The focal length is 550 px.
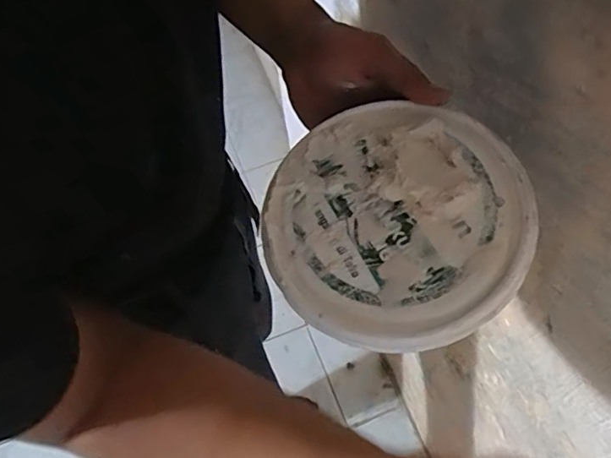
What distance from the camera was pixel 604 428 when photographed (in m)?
0.49

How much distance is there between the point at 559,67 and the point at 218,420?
1.108 feet

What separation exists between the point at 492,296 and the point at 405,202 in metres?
0.08

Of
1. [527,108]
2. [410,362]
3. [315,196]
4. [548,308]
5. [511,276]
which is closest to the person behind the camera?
[511,276]

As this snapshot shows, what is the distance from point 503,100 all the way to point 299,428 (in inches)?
12.53

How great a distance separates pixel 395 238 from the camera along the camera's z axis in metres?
0.35

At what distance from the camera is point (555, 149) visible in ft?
1.38

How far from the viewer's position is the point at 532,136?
0.44 m

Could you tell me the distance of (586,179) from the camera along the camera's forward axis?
39.9 cm

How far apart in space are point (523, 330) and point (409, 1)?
38.1 centimetres

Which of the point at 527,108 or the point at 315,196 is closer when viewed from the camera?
the point at 315,196

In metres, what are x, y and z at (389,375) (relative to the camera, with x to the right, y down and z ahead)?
(0.220, 0.384, 1.425)

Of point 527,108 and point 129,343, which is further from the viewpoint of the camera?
point 527,108

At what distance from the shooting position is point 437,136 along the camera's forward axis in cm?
36.8

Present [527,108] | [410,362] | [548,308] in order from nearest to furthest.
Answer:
[527,108], [548,308], [410,362]

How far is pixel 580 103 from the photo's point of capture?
0.38 m

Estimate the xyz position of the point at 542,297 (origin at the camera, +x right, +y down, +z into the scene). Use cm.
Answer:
(23.1, 6.7, 52.1)

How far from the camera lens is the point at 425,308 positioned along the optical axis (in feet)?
1.09

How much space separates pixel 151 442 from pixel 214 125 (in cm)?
28.2

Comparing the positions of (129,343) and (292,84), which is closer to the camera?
(129,343)

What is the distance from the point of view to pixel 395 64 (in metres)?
0.40

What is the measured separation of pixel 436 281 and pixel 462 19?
0.28 meters

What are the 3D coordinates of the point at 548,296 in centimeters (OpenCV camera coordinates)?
(23.1, 6.4, 51.1)
